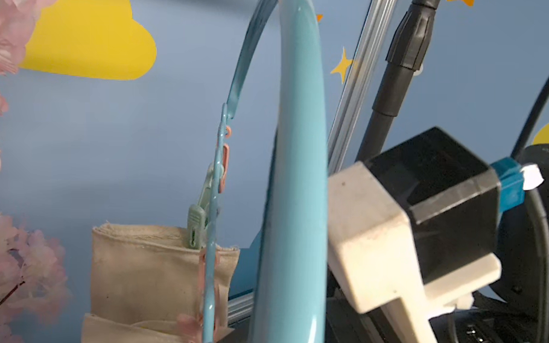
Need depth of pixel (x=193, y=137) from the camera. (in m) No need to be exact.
around 0.63 m
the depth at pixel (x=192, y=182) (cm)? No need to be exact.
around 66 cm
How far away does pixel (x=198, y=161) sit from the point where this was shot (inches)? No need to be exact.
around 26 in
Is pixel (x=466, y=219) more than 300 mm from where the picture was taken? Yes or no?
no
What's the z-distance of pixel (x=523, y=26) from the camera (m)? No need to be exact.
around 0.68 m
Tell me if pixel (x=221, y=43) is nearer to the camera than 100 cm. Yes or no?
yes
